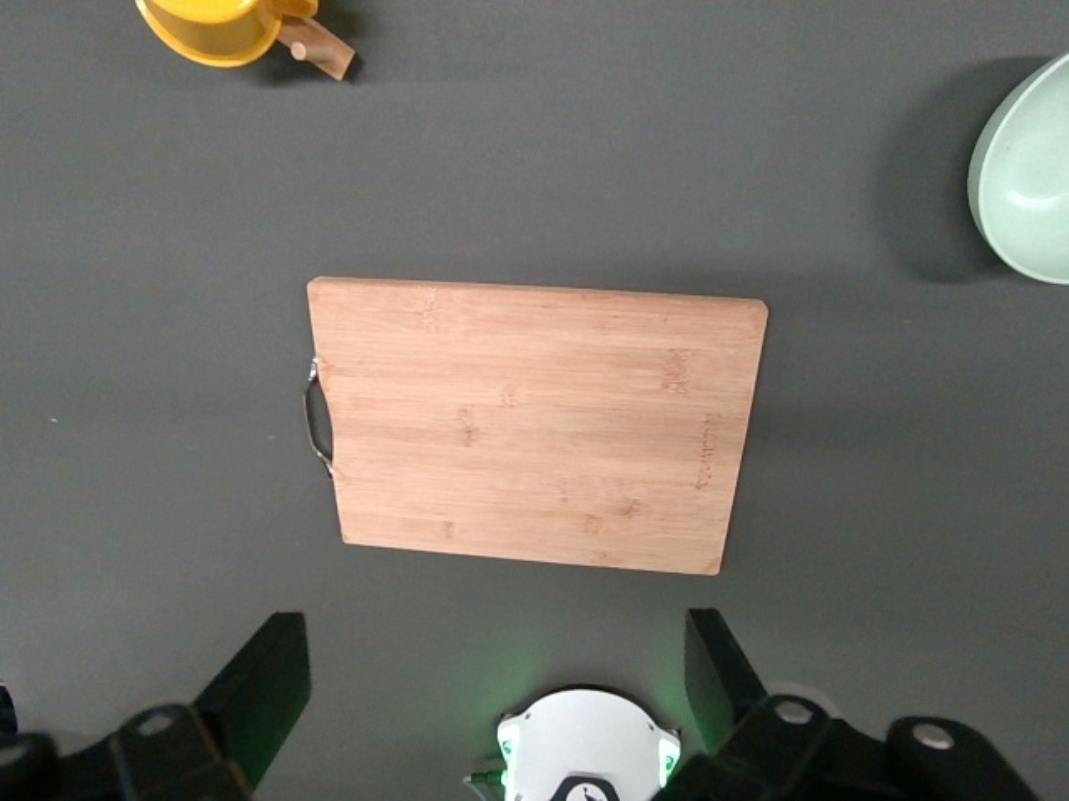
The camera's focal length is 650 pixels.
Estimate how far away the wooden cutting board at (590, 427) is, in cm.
50.7
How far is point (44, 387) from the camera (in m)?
0.55
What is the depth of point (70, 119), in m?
0.45
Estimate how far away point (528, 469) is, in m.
0.52
